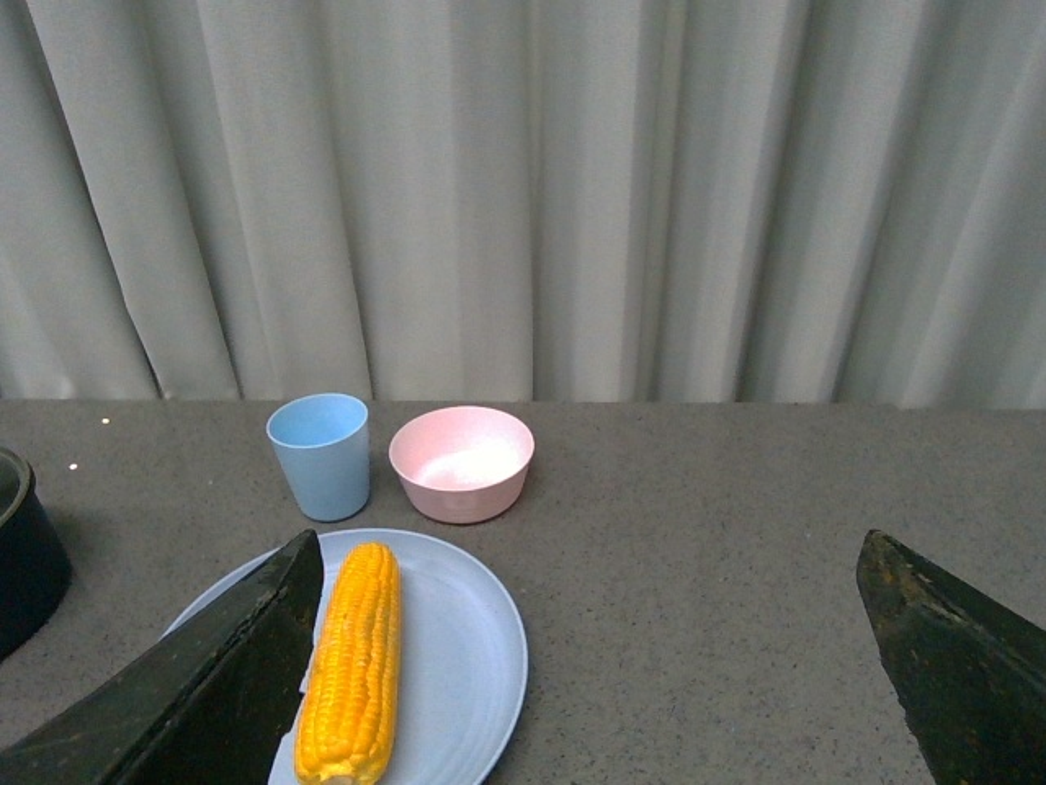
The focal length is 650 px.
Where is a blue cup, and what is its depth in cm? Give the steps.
Pixel: (332, 417)
Opposite edges: (315, 395), (322, 521)
Apparent size = sqrt((322 - 315)^2 + (521 - 395)^2) = 126 px
Actual size: about 10.3 cm
Distance from the camera = focal length * actual size / apparent size = 650 * 10.3 / 126 = 53.1 cm
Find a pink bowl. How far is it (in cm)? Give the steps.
Pixel: (460, 458)
Opposite edges: (393, 464), (528, 464)
Apparent size = 528 - 393 = 135 px
Actual size: about 11.3 cm
Distance from the camera = focal length * actual size / apparent size = 650 * 11.3 / 135 = 54.4 cm
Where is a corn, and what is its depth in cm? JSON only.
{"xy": [347, 728], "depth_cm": 31.7}
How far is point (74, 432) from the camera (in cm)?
64.6
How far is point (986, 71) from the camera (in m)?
0.54
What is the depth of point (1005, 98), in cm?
53.3
